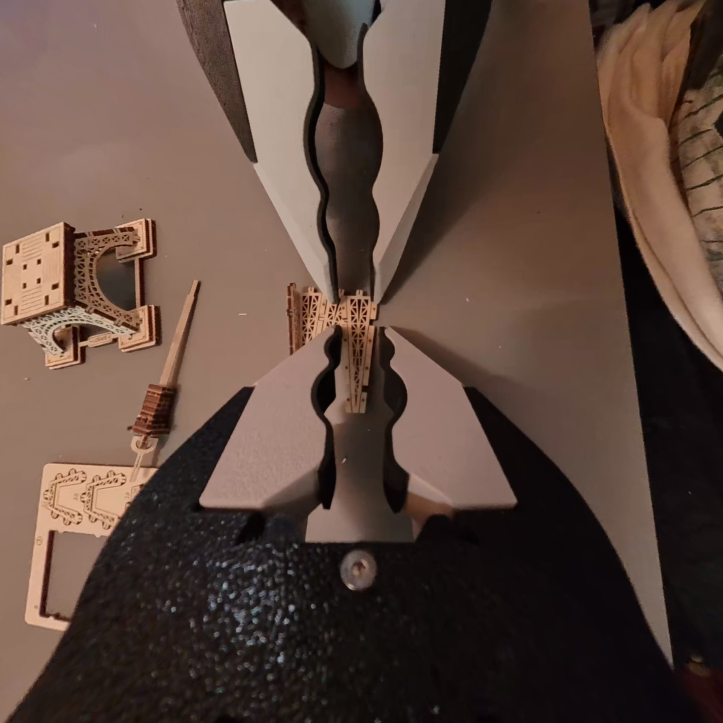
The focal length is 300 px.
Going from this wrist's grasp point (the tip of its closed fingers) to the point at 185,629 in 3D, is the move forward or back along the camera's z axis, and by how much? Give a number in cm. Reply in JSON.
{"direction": "back", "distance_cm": 10.9}

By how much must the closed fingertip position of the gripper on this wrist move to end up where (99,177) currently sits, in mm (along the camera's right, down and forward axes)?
(-184, -115, 60)

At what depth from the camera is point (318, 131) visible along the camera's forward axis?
0.178 metres

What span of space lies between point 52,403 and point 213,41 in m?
0.225

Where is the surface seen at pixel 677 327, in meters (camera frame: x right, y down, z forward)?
(0.170, -0.018, 0.163)

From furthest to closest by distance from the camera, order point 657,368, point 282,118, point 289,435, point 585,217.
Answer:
1. point 657,368
2. point 585,217
3. point 282,118
4. point 289,435

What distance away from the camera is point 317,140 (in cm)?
17.8

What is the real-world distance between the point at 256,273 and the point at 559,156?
16.6 cm

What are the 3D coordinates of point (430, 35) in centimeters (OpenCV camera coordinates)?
(2.1, -10.0, 9.3)

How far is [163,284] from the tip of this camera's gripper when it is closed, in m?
0.133

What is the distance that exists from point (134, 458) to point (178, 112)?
0.227m

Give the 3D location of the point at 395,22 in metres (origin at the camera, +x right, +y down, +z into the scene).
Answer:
(0.010, -0.103, 0.092)

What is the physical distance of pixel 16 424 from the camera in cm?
20.2

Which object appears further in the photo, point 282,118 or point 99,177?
point 99,177

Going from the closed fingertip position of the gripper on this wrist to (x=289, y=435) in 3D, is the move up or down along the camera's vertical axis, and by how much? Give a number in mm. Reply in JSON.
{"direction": "down", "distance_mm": 34}

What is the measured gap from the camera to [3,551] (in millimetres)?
191

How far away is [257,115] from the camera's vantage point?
0.344ft

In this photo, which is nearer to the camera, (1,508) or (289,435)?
(289,435)

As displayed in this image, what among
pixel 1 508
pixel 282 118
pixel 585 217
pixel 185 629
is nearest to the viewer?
pixel 185 629

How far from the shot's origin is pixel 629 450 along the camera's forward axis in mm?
125

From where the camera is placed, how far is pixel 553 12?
0.507 ft

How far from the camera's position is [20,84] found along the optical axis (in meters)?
0.245

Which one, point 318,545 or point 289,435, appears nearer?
point 318,545

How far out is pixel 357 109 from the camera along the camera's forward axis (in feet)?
0.570

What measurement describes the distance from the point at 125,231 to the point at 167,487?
0.190 metres

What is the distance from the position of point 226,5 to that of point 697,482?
0.876 ft

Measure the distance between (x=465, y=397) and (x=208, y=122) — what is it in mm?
236
